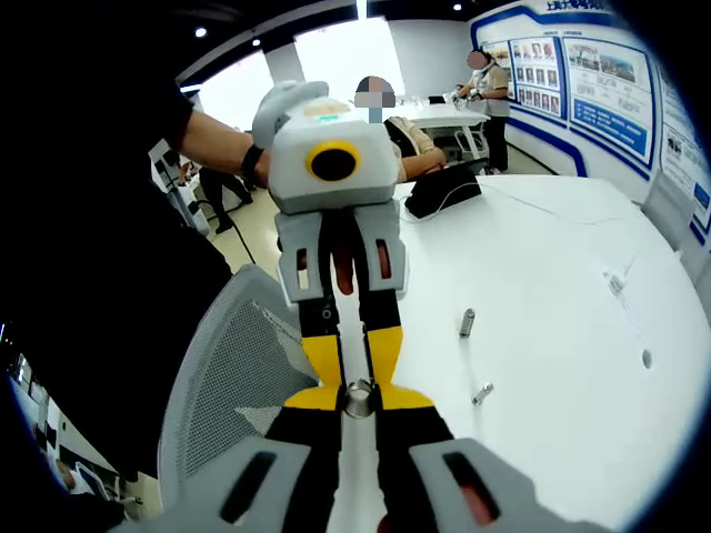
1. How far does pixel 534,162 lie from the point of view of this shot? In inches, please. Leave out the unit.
90.0
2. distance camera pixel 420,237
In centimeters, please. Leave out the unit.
49.4
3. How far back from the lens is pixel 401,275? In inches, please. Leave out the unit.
5.5
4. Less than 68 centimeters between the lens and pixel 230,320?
Yes
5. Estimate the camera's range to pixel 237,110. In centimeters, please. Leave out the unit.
301.6
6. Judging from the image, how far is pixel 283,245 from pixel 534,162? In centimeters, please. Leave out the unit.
361.5
